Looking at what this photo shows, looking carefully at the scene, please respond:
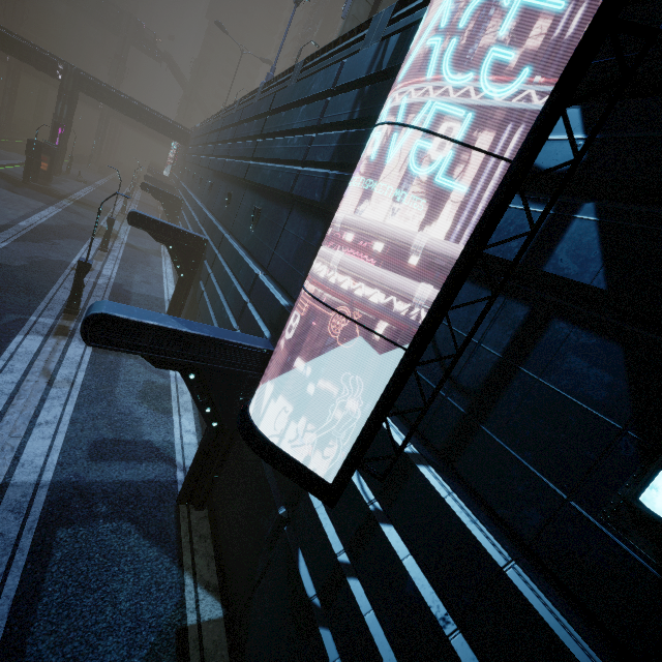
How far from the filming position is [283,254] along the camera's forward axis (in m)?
9.17

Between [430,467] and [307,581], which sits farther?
[307,581]

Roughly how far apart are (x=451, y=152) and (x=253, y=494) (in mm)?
7124

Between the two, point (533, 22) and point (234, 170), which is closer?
point (533, 22)

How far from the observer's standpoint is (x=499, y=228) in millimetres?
3752

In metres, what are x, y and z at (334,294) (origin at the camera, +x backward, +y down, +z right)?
(-6.60, -0.73, 0.07)

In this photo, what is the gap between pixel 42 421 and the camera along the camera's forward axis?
9094mm

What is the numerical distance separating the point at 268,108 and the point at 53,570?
1577cm

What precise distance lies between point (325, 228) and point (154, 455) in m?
8.11

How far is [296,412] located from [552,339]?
4427 millimetres

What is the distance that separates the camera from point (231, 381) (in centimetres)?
743

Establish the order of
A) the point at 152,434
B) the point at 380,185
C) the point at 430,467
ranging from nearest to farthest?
1. the point at 430,467
2. the point at 380,185
3. the point at 152,434

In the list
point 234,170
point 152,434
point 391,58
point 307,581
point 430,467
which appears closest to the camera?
point 430,467

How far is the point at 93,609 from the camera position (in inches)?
238

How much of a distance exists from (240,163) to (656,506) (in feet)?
56.1

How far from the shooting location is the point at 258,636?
5.96 metres

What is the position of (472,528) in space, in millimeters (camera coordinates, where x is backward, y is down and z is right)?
(-3236, 1927, 1380)

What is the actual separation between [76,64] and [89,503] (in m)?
112

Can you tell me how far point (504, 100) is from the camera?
4.20m

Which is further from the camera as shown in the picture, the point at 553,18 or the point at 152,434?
the point at 152,434

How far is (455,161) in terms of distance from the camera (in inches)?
178

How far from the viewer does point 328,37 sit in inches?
2052

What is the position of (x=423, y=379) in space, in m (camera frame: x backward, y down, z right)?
(-4.36, 0.63, 1.22)
